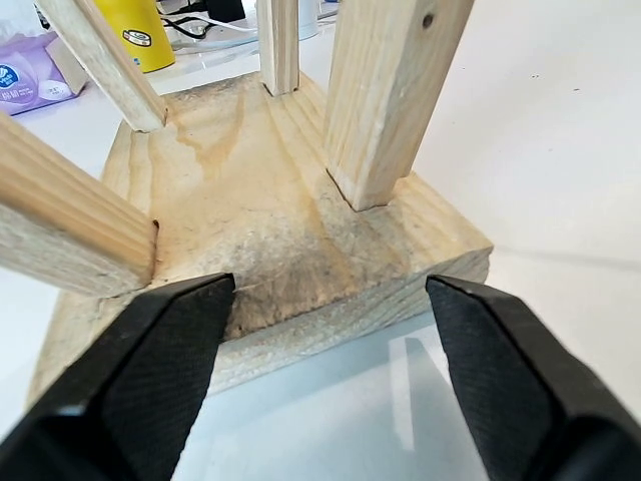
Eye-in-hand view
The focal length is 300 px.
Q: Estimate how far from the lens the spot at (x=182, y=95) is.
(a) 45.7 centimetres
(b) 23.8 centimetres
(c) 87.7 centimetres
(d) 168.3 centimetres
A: b
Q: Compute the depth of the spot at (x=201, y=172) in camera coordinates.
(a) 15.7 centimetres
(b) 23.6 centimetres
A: a
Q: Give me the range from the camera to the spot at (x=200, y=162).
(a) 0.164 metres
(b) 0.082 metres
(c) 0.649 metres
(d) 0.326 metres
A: a
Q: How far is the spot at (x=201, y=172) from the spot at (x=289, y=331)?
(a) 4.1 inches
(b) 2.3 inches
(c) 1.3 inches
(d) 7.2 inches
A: a
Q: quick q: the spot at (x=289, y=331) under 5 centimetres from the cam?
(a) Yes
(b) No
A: b
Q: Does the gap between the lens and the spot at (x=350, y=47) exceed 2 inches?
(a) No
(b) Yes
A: b
